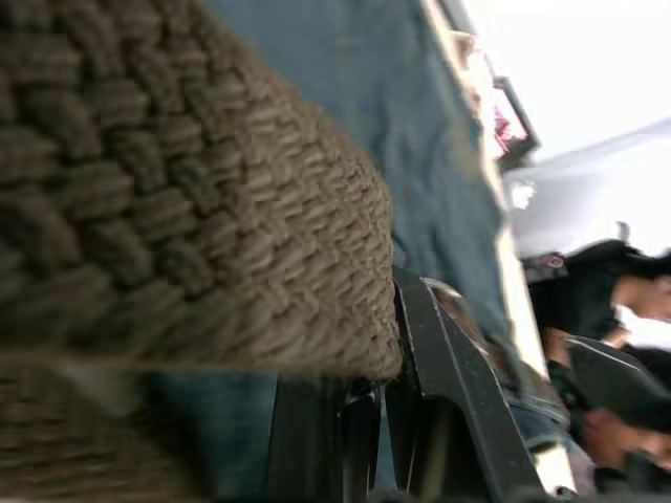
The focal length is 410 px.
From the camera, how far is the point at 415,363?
6.2cm

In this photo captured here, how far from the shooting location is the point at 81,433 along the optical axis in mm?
72

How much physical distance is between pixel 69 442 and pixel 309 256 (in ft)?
0.184

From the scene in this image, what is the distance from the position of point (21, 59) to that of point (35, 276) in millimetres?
22

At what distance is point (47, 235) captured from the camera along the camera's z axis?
0.040 meters

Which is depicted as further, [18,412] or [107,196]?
[18,412]

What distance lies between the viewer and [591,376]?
20.1cm

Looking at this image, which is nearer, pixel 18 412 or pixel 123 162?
pixel 123 162

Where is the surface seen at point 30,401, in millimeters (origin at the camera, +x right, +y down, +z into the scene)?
(-51, 25, 68)

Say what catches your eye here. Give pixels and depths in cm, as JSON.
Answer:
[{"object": "woven strap", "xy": [189, 210], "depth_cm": 4.9}]

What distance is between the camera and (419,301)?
0.239ft

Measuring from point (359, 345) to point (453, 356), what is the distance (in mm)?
15

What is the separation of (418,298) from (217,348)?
3.7 cm

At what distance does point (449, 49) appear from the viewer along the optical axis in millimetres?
572

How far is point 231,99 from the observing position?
0.054 metres

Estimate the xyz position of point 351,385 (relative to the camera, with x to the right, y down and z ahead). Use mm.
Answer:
(3, 21, 64)

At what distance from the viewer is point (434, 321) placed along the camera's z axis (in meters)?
0.069
